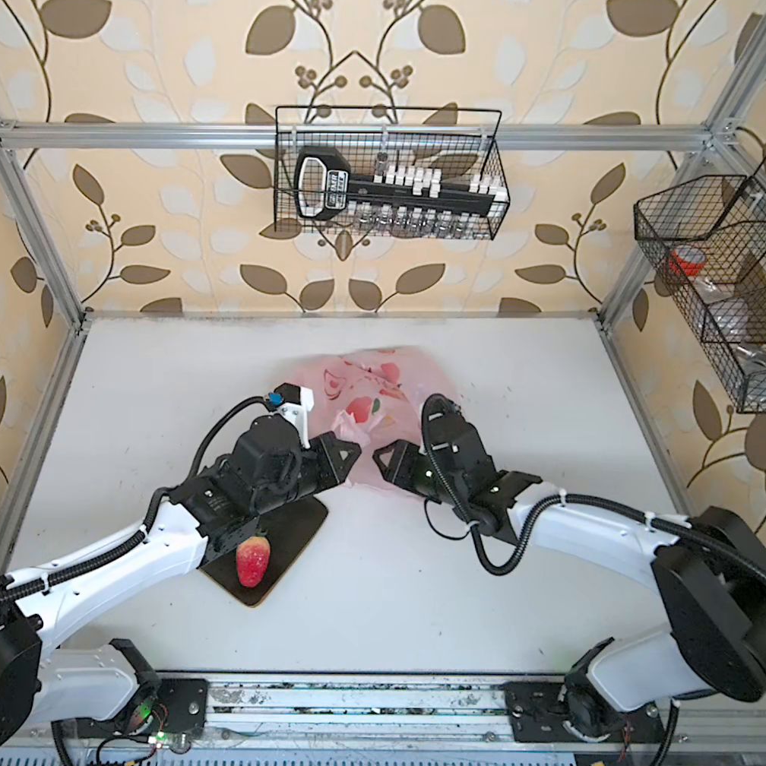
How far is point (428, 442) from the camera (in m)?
0.699
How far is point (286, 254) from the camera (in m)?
1.146
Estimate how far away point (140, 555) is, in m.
0.515
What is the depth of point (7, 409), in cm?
101.8
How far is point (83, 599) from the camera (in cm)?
46.2
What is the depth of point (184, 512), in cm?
57.4
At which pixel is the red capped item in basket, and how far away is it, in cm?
(688, 259), 89.5 cm
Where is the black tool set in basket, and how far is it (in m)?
(326, 187), 0.860 m
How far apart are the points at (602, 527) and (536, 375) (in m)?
0.617
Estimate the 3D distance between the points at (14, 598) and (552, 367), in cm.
103.2
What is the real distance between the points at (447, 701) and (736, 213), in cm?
83.9
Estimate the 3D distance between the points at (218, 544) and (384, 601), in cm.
37.8
